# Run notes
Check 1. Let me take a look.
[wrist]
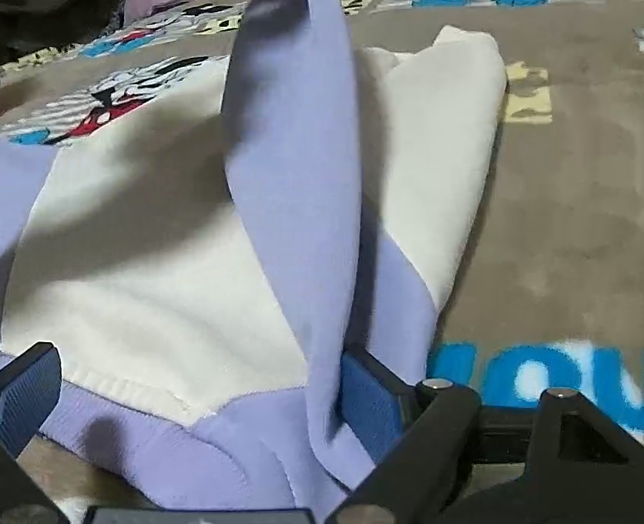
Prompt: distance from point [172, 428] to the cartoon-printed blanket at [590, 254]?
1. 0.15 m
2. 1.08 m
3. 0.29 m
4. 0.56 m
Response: 1

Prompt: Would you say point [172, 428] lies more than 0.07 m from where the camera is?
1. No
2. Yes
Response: 2

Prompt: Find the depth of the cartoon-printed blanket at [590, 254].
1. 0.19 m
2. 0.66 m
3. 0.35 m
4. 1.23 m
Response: 1

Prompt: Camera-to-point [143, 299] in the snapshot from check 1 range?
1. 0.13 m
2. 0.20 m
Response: 2

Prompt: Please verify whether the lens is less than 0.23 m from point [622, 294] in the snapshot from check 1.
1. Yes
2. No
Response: 1

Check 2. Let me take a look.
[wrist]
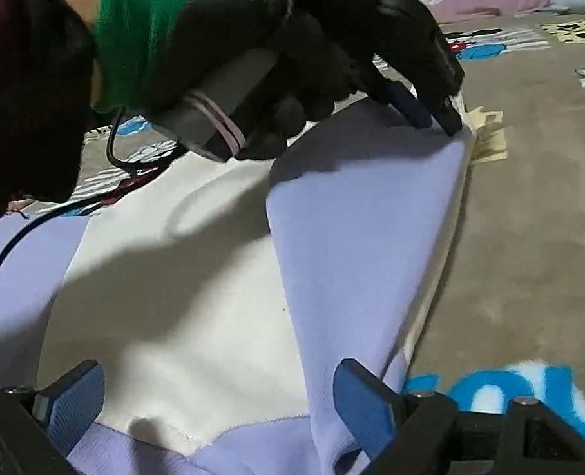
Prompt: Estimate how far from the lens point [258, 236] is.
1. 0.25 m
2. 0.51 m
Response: 1

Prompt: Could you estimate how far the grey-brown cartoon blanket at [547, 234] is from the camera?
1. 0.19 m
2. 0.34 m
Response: 1

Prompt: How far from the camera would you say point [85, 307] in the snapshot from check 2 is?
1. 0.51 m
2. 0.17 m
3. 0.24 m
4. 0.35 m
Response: 3

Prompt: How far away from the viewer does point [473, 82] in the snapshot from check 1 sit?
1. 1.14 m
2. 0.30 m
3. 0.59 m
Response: 2

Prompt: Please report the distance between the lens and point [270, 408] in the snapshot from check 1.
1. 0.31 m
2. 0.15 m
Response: 2

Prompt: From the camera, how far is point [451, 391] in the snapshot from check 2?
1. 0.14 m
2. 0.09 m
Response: 1

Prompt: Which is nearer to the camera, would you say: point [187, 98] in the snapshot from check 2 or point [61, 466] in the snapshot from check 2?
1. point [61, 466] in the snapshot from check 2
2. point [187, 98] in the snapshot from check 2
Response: 1

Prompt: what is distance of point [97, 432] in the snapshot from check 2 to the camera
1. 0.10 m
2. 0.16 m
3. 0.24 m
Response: 2

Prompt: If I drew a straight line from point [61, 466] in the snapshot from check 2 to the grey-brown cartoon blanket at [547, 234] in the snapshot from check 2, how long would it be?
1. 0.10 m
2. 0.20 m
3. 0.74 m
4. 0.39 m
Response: 2

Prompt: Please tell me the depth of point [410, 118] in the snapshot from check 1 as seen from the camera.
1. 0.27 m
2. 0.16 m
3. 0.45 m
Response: 1

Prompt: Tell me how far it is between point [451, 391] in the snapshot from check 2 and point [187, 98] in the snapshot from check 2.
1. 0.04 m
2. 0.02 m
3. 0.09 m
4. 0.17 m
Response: 4

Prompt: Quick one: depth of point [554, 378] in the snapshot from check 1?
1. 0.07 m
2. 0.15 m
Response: 2

